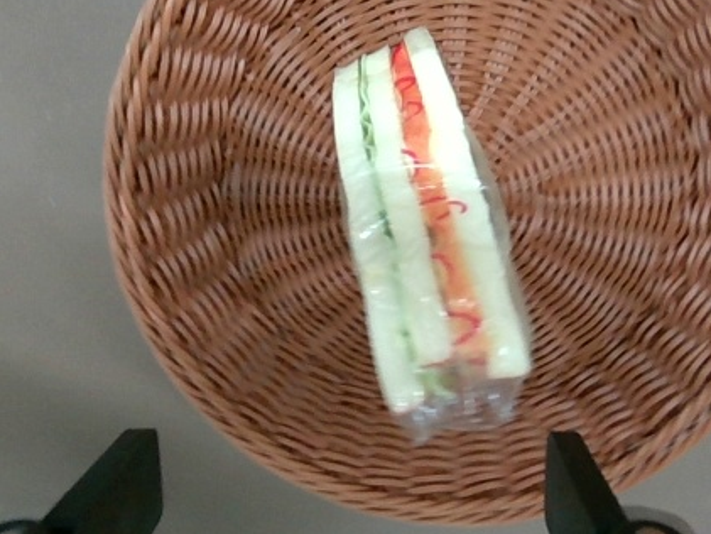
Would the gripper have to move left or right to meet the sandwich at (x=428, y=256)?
right

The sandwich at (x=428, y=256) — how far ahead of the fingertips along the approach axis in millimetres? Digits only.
61

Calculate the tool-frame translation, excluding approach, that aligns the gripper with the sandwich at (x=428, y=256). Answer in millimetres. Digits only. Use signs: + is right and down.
20, -35

